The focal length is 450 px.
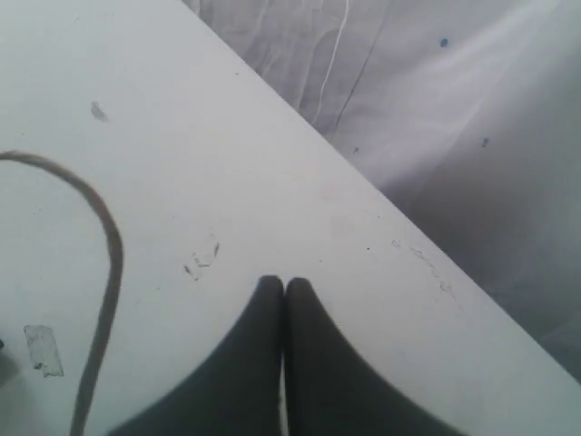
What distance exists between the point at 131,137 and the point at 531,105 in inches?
17.09

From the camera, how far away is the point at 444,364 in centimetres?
44.4

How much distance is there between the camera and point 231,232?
480mm

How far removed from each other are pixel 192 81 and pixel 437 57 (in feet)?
1.021

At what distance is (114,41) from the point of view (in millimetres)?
615

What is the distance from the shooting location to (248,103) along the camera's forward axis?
0.598 metres

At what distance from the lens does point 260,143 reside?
56.1cm

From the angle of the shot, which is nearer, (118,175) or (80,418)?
(80,418)

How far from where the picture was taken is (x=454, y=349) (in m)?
0.455

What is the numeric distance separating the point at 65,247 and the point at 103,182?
0.083 m

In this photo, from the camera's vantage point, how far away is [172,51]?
62.7 cm

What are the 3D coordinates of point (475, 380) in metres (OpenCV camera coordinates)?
(0.180, 0.177, 0.441)

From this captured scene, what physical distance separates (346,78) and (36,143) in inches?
16.07

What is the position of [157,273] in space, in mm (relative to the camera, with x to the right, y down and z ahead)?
(-130, 73, 439)

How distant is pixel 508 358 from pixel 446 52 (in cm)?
33.3

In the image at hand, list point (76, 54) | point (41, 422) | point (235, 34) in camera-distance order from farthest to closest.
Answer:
point (235, 34) → point (76, 54) → point (41, 422)

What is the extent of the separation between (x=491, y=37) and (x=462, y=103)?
0.078 meters

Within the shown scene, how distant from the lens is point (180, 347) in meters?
0.405

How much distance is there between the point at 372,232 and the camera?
517 millimetres

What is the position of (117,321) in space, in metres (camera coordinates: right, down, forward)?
(-0.156, 0.110, 0.408)

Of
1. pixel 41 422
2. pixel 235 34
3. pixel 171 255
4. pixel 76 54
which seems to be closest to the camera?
pixel 41 422

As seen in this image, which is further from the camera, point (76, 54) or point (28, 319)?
point (76, 54)
